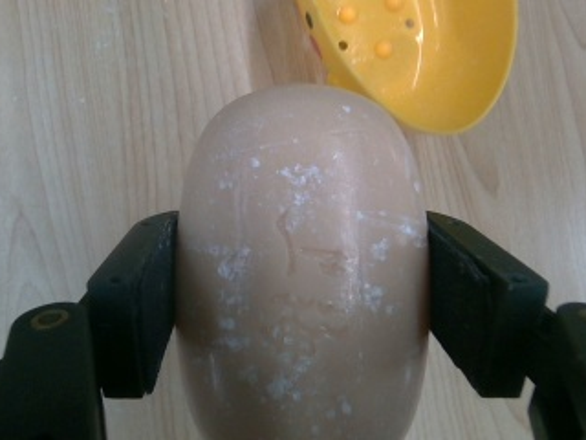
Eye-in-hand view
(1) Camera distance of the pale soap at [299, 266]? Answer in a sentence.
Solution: Looking through the camera, the pale soap at [299, 266] is about 2.7 inches away.
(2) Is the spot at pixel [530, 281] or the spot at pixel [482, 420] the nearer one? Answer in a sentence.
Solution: Of the spot at pixel [530, 281] and the spot at pixel [482, 420], the shallower in depth is the spot at pixel [530, 281].
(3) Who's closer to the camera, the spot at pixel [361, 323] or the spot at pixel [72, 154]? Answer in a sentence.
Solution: Between the spot at pixel [361, 323] and the spot at pixel [72, 154], the one more in the foreground is the spot at pixel [361, 323].
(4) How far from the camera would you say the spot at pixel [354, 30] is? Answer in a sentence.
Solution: The camera is separated from the spot at pixel [354, 30] by 6.8 inches.
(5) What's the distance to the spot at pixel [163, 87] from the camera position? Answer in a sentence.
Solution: In this image, the depth of the spot at pixel [163, 87] is roughly 7.1 inches.
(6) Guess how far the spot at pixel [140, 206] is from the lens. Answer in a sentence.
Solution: Looking through the camera, the spot at pixel [140, 206] is about 7.0 inches away.
